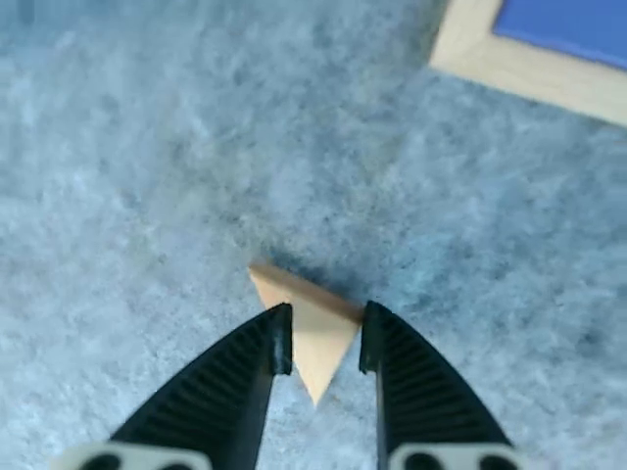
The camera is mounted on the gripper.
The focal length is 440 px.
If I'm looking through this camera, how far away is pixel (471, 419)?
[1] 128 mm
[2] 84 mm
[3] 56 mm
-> 2
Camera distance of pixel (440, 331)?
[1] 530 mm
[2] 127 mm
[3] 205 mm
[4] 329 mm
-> 2
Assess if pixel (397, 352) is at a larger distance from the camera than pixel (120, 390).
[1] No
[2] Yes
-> 1
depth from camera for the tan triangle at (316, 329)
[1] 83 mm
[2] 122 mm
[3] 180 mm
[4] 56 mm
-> 2
